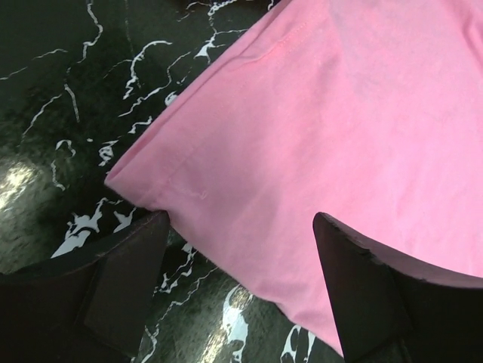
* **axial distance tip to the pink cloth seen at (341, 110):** 9.6 centimetres
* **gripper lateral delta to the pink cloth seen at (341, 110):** right by 7.2 centimetres
